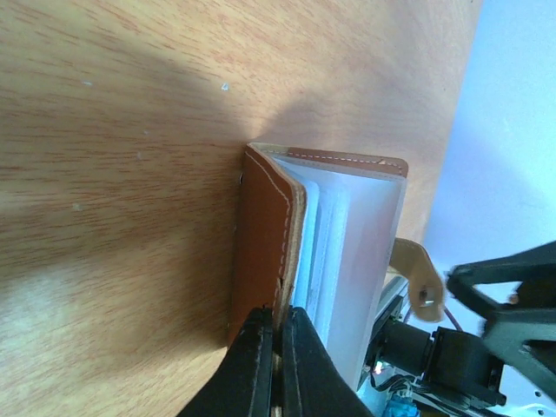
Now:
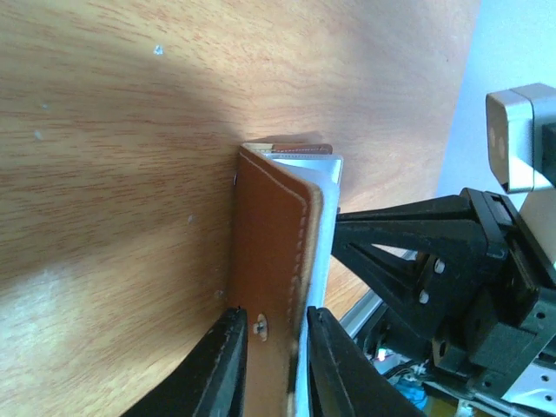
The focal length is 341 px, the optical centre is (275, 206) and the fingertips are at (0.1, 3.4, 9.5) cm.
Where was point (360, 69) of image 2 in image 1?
[372, 99]
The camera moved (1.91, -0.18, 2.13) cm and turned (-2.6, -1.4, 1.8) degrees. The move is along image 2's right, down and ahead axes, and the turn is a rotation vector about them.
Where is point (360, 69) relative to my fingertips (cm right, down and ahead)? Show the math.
In image 1: (372, 99)
Lens distortion: small
Corrected for the turn = (372, 99) rotated by (2.6, 1.4, -1.8) degrees = (379, 78)
Disparity in x = 379 − 360 = 19 px
Pixels from centre = 379 − 275 = 104 px
Depth = (focal length × move right − pixels from centre × move ahead) ÷ disparity = (341 × 1.91 − 104 × 2.13) ÷ 19 = (651.31 − 221.52) ÷ 19 = 429.79 ÷ 19 = 22.6 cm
Right of the camera = (x − centre x) × depth ÷ focal length = (360 − 275) × 22.6 ÷ 341 = 5.6 cm
Down from the camera = (y − centre y) × depth ÷ focal length = (69 − 206) × 22.6 ÷ 341 = -9.1 cm
From the fingertips = (right, down, depth) − fingertips = (5.6, -9.1, 22.6) − (0.1, 3.4, 9.5) = (5.5, -12.5, 13.1) cm
Between the fingers? no
